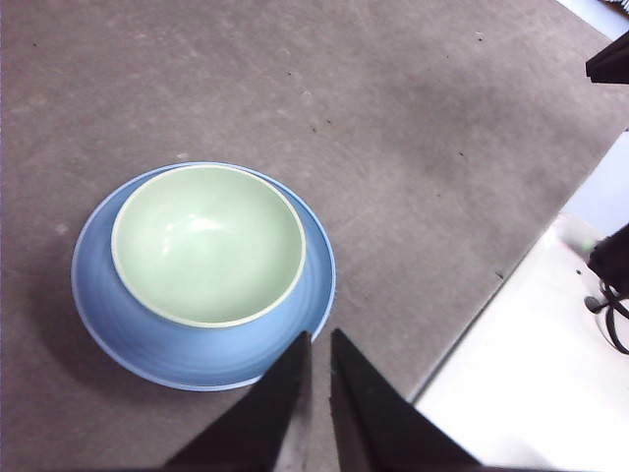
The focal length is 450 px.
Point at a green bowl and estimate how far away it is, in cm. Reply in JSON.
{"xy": [208, 240], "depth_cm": 38.4}
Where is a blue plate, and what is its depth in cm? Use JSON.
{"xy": [178, 356], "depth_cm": 32.6}
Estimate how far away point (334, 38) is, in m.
0.598
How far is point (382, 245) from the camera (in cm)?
43.8
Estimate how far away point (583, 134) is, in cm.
63.3
